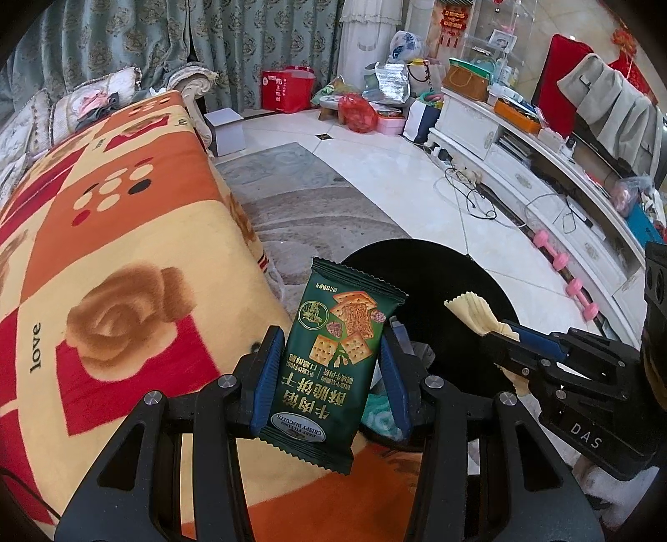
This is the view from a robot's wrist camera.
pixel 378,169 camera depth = 125.1 cm
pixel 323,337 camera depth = 11.2 cm
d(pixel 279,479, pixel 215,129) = 141.3 cm
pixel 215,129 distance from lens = 108.4 cm
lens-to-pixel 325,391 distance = 10.1 cm
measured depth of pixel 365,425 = 14.3 cm
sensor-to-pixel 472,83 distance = 96.8 cm
